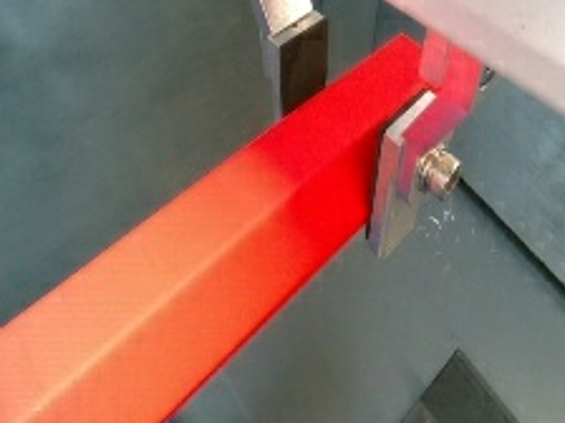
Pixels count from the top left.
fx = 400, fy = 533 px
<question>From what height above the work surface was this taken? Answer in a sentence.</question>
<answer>The lens's height over the work surface is 0.289 m.</answer>
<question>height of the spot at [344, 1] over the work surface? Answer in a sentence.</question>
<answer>The spot at [344, 1] is 0.059 m above the work surface.</answer>
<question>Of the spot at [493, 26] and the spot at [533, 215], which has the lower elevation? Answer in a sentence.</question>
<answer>The one that's lower is the spot at [533, 215].</answer>
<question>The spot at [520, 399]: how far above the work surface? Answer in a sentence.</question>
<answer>Relative to the work surface, the height of the spot at [520, 399] is 0.000 m.</answer>
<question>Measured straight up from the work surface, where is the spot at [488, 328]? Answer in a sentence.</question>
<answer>Measured up from the work surface, the spot at [488, 328] is at 0.000 m.</answer>
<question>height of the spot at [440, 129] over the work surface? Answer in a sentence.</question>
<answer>Measured up from the work surface, the spot at [440, 129] is at 0.207 m.</answer>
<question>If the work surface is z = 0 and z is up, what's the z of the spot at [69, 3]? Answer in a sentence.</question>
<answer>Relative to the work surface, the height of the spot at [69, 3] is 0.113 m.</answer>
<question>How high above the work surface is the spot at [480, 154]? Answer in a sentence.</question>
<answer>The spot at [480, 154] is 0.025 m above the work surface.</answer>
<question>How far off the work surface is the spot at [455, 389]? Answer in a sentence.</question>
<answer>Relative to the work surface, the height of the spot at [455, 389] is 0.025 m.</answer>
